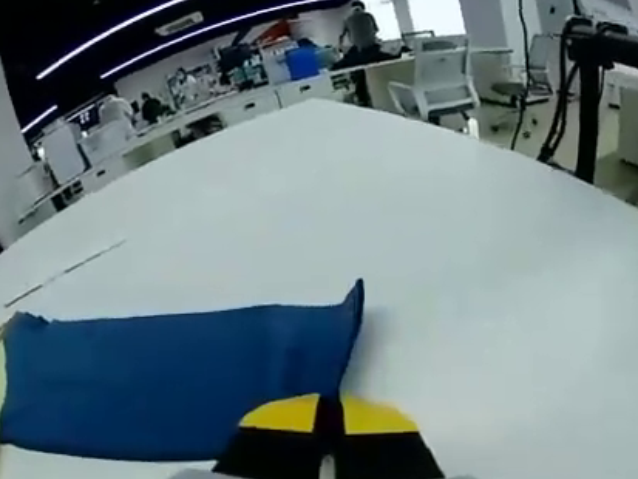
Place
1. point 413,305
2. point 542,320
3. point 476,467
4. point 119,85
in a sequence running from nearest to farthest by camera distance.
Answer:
1. point 476,467
2. point 542,320
3. point 413,305
4. point 119,85

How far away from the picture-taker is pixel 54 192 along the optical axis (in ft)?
5.966

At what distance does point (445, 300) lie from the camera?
0.500 feet

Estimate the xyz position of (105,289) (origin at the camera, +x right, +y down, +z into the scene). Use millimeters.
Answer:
(-206, 48, 264)

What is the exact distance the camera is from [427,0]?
367.7 cm

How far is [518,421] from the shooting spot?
89 millimetres

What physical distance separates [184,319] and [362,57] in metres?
2.592

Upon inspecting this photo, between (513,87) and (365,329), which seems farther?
(513,87)

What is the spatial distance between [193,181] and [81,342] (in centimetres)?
33.2

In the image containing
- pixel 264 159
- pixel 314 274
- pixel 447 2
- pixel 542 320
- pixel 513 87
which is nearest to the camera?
pixel 542 320

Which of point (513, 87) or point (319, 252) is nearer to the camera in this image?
point (319, 252)

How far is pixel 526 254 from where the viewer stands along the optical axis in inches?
6.29

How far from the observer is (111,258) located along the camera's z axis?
32.4cm

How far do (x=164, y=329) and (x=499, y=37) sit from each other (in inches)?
155.70

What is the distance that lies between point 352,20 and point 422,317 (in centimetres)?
480.3

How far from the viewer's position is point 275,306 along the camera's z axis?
0.183 m

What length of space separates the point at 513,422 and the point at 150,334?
0.208 m

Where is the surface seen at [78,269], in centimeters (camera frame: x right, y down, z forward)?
(-31.2, 3.8, 33.7)

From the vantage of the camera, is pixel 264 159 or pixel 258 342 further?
pixel 264 159

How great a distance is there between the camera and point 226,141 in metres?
0.713

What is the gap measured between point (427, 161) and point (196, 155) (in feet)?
1.842

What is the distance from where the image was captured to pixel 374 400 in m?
0.118

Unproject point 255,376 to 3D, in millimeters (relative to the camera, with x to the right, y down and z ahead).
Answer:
(-30, 65, 143)
